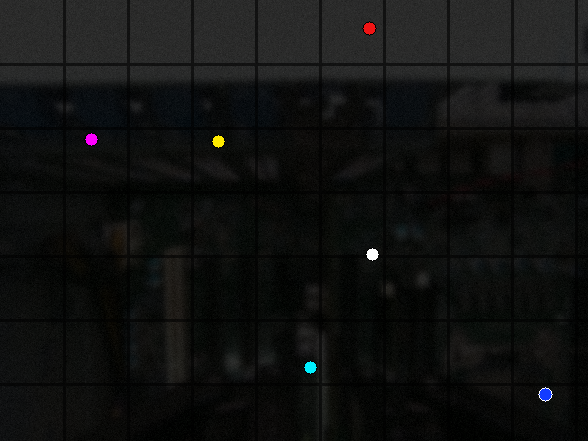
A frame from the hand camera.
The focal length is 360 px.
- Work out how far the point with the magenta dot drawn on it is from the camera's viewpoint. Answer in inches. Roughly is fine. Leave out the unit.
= 4
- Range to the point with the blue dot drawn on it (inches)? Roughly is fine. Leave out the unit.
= 9
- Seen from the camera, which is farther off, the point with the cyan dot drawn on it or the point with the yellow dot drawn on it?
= point with the cyan dot drawn on it
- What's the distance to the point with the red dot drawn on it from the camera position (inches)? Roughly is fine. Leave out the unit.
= 3
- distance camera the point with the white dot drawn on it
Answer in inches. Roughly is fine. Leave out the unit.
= 9
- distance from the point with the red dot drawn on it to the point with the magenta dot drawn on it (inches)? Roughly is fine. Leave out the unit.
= 3
